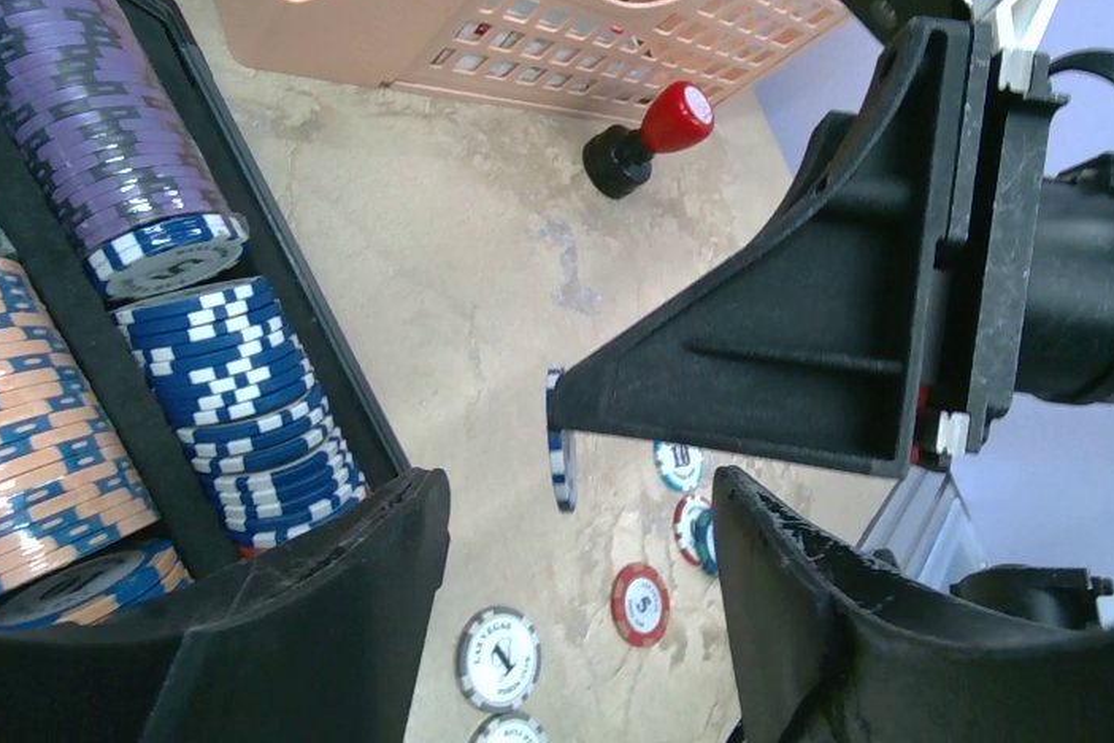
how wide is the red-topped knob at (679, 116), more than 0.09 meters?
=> No
